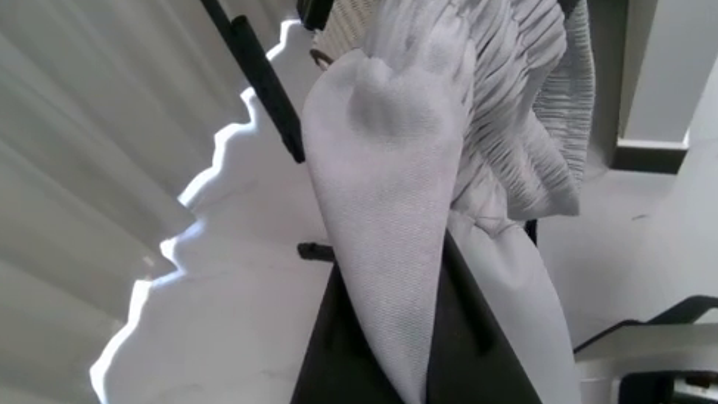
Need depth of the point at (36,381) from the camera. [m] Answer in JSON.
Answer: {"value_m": 1.097}
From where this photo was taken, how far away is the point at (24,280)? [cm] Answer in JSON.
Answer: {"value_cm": 106.2}
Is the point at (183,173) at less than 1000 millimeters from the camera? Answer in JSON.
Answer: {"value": false}
